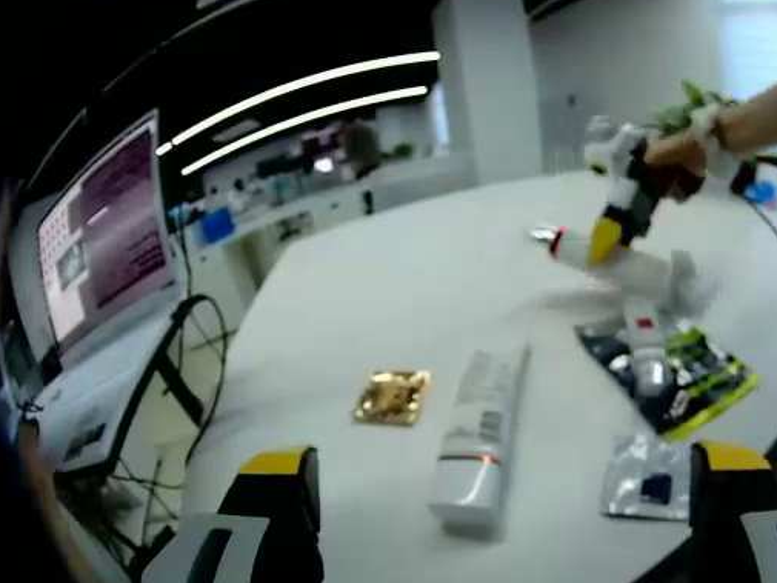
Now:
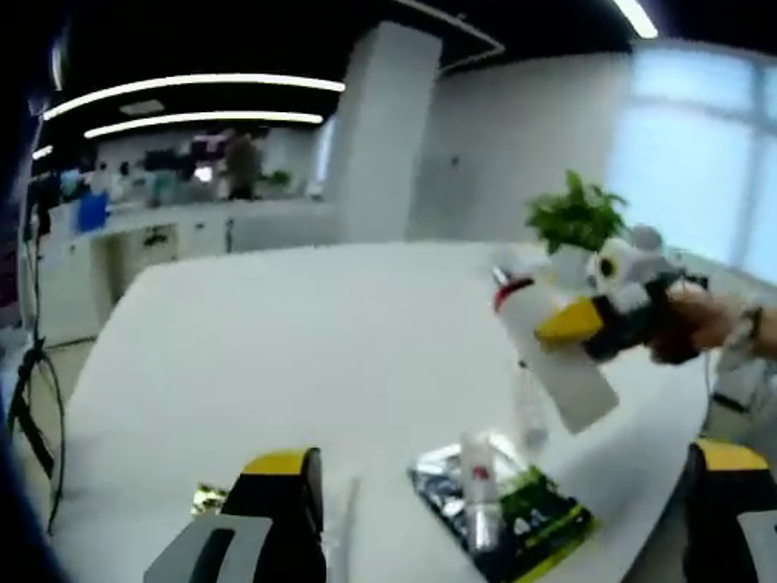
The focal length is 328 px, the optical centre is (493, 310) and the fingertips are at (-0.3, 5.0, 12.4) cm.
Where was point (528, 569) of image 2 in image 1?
[689, 417]
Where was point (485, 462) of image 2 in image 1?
[649, 316]
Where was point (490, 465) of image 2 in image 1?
[652, 317]
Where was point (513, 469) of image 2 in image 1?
[674, 331]
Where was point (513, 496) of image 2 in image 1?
[676, 350]
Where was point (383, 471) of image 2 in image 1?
[551, 339]
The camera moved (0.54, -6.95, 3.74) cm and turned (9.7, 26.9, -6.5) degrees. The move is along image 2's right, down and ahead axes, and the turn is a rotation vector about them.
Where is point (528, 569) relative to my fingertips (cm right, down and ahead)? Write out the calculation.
Match in image 1: (689, 417)
Lens distortion: too large to triangulate
Depth by eye: about 19.0 cm
Right of the camera: about 2.7 cm
Down from the camera: about 19.7 cm
Offset = (right, down, depth) - fingertips = (2.7, 19.7, 19.0) - (-0.3, 5.0, 12.4) = (3.0, 14.7, 6.6) cm
Is that point where the fingertips would close? no
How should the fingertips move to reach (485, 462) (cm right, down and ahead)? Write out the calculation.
Match in image 1: (649, 316)
Lens distortion: too large to triangulate
Depth by eye: about 26.0 cm
Right of the camera: about -0.7 cm
Down from the camera: about 13.0 cm
Offset = (right, down, depth) - fingertips = (-0.7, 13.0, 26.0) - (-0.3, 5.0, 12.4) = (-0.4, 8.0, 13.6) cm
Is that point where the fingertips would close? no
